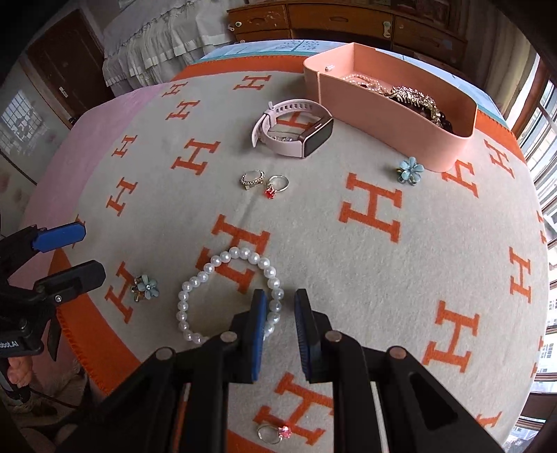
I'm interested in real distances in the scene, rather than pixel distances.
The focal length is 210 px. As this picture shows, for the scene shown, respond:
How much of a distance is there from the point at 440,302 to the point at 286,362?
0.110 metres

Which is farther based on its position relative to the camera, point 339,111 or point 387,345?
point 339,111

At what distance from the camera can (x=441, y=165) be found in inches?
5.34

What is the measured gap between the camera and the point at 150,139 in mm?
228

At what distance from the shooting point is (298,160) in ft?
0.551

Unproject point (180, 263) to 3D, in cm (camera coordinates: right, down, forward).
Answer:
(-7.7, 1.8, 15.1)

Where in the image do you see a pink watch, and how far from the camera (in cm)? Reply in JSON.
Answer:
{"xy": [292, 128], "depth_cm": 18.4}

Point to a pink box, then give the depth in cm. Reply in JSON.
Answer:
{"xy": [392, 119], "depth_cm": 13.6}

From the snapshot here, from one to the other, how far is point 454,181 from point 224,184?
0.207m

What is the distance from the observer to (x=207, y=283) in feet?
0.466

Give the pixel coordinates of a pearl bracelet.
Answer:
[209, 271]

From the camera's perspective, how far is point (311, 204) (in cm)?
15.1

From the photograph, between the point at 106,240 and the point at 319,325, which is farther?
the point at 106,240

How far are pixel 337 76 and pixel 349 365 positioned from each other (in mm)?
295

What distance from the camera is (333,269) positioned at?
13.2 cm

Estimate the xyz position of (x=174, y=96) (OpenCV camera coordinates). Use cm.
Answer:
(-18.0, -24.5, 27.0)

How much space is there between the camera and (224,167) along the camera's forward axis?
17.8cm

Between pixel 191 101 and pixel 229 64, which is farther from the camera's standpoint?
pixel 229 64

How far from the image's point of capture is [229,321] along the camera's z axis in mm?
131

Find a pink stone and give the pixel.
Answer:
(273, 433)

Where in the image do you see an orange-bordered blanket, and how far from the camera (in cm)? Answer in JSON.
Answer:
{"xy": [383, 279], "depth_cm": 12.4}

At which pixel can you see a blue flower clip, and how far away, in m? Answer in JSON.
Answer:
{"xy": [407, 171], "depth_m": 0.136}

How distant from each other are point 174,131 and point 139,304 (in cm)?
20.8
